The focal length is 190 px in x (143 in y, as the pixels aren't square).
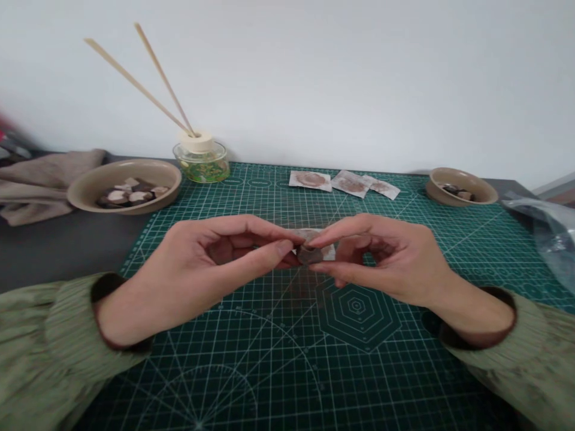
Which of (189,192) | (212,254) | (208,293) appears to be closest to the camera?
(208,293)

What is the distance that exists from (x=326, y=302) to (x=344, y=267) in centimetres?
8.6

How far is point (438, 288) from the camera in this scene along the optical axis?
142 millimetres

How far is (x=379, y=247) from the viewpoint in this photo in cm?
18.7

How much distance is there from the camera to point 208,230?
13.7 centimetres

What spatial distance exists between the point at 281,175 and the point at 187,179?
15.0cm

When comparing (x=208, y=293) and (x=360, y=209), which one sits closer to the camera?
(x=208, y=293)

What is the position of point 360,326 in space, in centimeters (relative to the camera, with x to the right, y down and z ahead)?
(7.3, 14.8, 18.4)

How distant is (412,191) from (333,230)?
293 millimetres

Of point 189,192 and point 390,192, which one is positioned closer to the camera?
point 189,192

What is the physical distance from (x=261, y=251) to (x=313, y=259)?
47 millimetres

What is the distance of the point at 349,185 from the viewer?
32.9 cm

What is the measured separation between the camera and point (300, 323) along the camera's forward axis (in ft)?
0.594

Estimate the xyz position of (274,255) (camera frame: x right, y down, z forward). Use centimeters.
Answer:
(-0.9, 3.7, 12.9)

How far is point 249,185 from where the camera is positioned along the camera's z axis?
11.95 inches

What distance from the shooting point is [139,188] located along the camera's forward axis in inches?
9.90

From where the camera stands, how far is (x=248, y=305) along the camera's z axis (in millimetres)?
187

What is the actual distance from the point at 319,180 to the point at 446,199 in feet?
0.711

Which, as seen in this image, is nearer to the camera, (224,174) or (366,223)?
(366,223)

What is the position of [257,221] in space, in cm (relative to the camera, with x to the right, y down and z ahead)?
(-2.4, 0.6, 14.9)

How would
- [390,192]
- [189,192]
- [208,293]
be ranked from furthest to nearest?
[390,192] > [189,192] > [208,293]

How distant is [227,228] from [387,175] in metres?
0.357

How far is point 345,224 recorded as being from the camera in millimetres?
142
